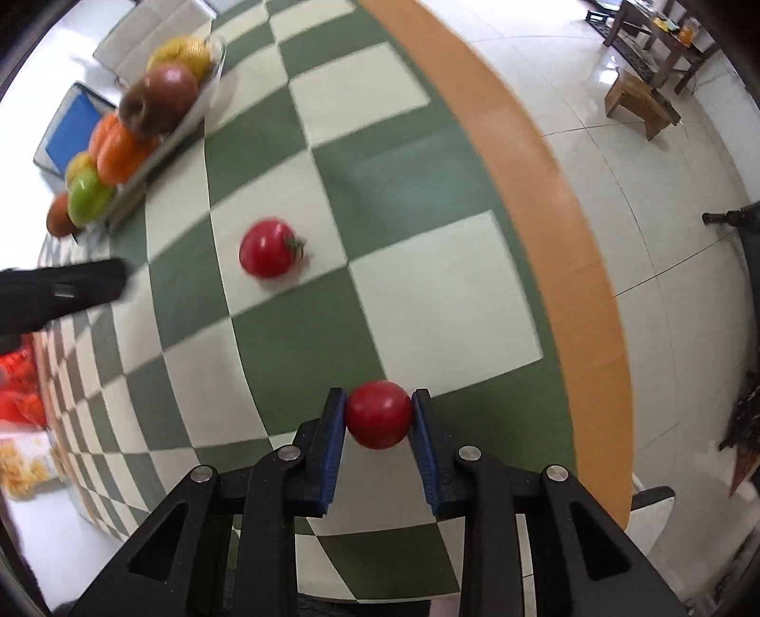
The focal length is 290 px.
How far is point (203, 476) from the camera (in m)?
0.062
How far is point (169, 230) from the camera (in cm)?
17.8
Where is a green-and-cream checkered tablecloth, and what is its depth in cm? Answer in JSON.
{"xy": [427, 294], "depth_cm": 13.9}
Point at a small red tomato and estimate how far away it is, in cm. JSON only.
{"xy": [378, 419], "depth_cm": 10.5}
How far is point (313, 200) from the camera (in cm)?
15.1
